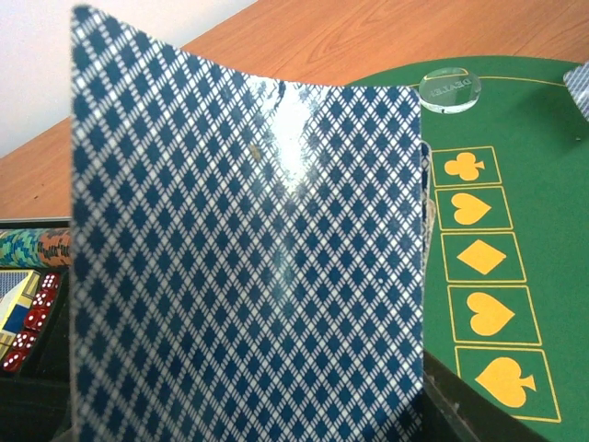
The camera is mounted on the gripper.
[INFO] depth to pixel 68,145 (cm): 49
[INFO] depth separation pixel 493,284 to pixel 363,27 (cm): 21
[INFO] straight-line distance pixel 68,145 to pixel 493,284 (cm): 53
